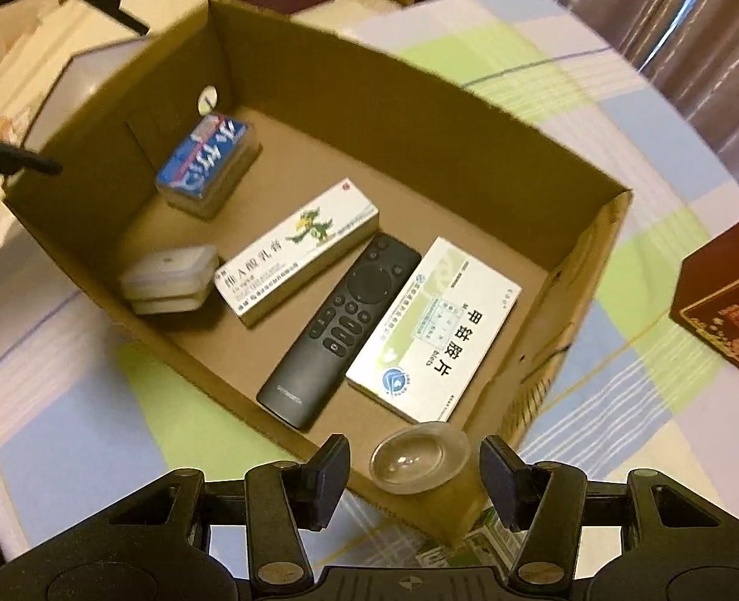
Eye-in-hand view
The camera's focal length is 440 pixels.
> Is the box at column 424, row 125 less than 600mm away from where the picture was taken? Reply YES or NO.
YES.
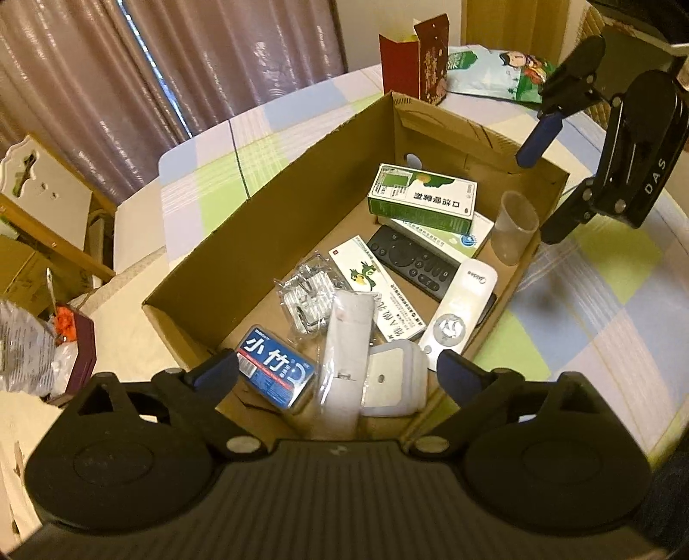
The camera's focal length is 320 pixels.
> Is the surface at column 143, row 290 less than 2000mm away from where the picture was taken? Reply YES or NO.
YES.
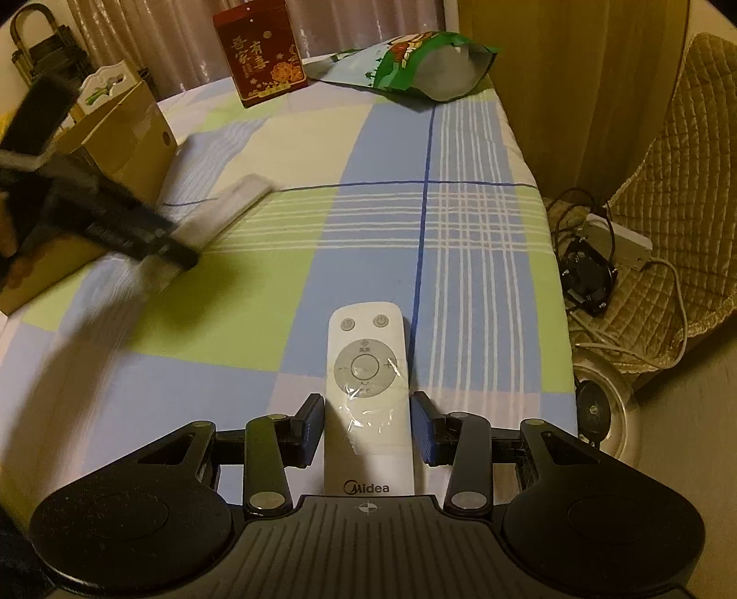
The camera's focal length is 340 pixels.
> Is the tablecloth at column 277, row 258 less than 200mm away from where the picture was taken? Reply YES or NO.
NO.
